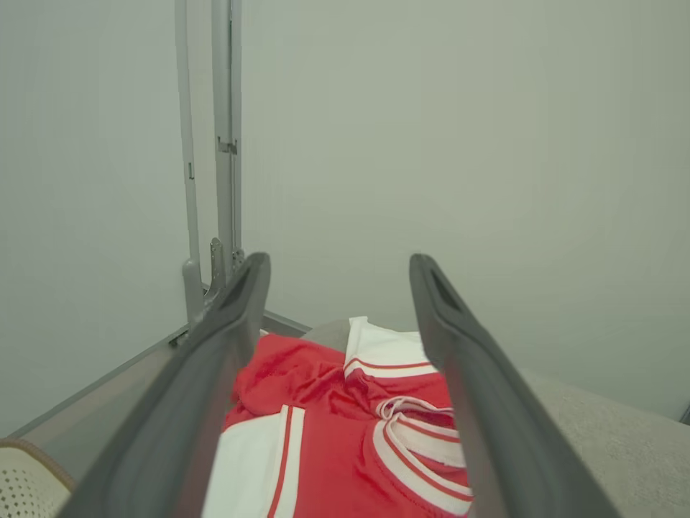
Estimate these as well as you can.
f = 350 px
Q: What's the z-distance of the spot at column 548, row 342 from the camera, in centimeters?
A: 67.0 cm
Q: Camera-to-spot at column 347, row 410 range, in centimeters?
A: 30.2 cm
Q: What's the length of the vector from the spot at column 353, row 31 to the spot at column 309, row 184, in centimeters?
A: 30.5 cm
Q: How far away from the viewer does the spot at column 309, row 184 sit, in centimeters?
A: 77.0 cm
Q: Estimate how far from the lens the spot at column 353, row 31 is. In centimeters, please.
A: 62.5 cm
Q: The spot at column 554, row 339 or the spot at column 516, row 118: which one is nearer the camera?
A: the spot at column 516, row 118
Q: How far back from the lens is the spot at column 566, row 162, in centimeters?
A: 56.3 cm
